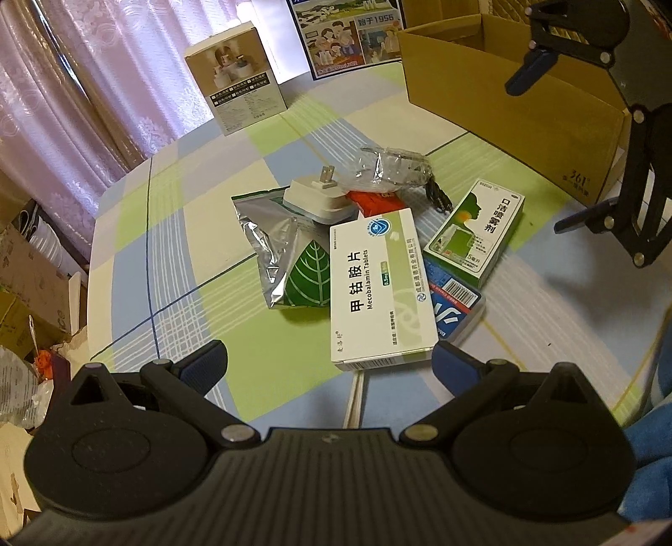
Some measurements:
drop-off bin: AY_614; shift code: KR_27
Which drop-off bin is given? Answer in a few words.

AY_614

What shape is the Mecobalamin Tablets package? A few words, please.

A flat rectangular box

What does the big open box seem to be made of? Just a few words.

Brown cardboard

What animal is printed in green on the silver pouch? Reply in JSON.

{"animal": null, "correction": "The green print on the silver pouch is a leaf, not an animal"}

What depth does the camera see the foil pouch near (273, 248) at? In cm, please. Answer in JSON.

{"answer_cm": 29.6}

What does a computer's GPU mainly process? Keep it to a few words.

Graphics and parallel calculations

